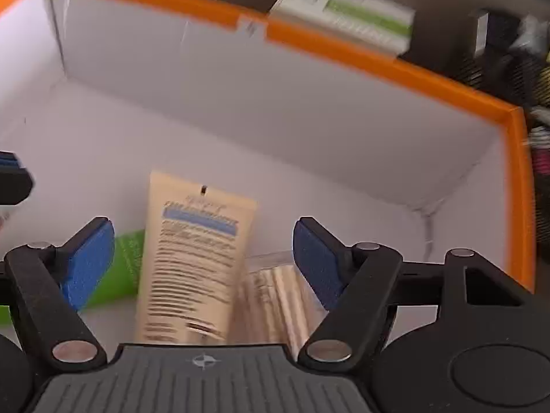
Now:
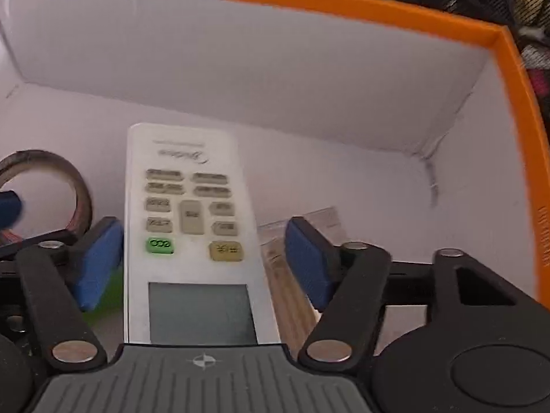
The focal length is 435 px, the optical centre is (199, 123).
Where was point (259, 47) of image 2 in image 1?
[291, 89]
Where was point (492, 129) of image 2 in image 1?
[488, 200]
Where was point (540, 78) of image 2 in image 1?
[547, 158]
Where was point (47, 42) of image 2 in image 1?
[97, 47]
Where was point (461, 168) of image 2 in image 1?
[456, 231]
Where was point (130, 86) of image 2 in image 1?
[167, 102]
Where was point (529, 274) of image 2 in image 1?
hidden
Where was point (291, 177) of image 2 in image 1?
[300, 211]
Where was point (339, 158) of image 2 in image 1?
[347, 202]
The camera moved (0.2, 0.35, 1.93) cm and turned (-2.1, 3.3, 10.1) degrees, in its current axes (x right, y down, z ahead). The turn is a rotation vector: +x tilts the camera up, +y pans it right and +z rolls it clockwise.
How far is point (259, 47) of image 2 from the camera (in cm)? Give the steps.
Match in image 1: (291, 89)
Lens distortion: small
Without the rotation = (291, 89) rotated by (2.1, -3.3, -10.1) degrees = (257, 60)
Parallax in y = 60 − 47 = 13 px
Pixels from centre = 60 − 123 = -63 px
Depth = (focal length × move down − pixels from centre × move ahead) ÷ parallax = (435 × 0.35 − (-63) × 1.93) ÷ 13 = (152.25 − (-121.59)) ÷ 13 = 273.84 ÷ 13 = 21.1 cm
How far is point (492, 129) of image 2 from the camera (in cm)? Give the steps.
Match in image 1: (488, 200)
Lens distortion: too large to triangulate
Estimated depth ≈ 16.2 cm
